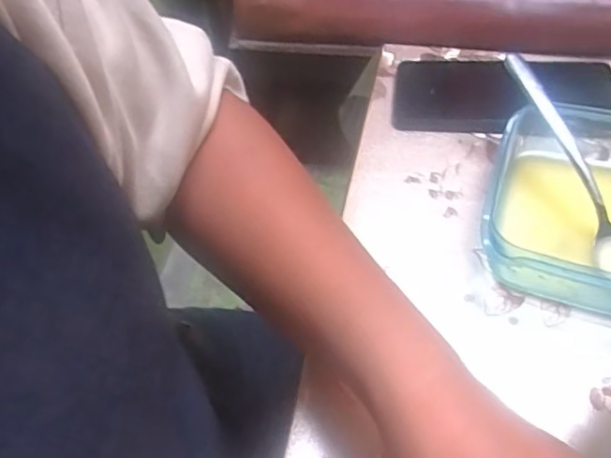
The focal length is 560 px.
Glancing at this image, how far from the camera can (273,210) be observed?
0.281m

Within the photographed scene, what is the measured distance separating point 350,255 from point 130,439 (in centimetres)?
12.3

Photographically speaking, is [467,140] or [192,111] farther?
[467,140]

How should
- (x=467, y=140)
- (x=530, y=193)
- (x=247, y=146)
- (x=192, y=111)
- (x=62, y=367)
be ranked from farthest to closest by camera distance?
(x=467, y=140) > (x=530, y=193) > (x=247, y=146) > (x=192, y=111) > (x=62, y=367)

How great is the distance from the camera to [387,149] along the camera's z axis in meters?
0.409

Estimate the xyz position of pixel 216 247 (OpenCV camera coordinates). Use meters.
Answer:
(-0.047, 0.010, 0.301)

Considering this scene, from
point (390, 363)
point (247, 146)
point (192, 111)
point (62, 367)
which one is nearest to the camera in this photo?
point (62, 367)

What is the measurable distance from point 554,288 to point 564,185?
3.40 inches

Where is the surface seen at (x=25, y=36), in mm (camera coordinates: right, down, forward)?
(-86, -59, 180)

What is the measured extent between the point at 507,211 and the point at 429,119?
10.1 cm

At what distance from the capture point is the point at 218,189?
0.958 ft

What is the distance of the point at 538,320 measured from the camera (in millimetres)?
314

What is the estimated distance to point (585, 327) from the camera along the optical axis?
310mm

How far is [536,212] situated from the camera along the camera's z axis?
35.0 cm

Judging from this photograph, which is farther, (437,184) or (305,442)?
(437,184)

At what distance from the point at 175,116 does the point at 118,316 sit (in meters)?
0.111

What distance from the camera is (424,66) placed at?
1.493 feet

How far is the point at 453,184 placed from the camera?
0.386 m

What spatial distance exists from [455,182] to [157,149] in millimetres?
207

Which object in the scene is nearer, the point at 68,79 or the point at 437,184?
the point at 68,79

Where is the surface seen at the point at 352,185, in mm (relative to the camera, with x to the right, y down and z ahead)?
(33, -30, 392)

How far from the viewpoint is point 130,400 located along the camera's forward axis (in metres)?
0.197

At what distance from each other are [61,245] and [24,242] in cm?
1.3
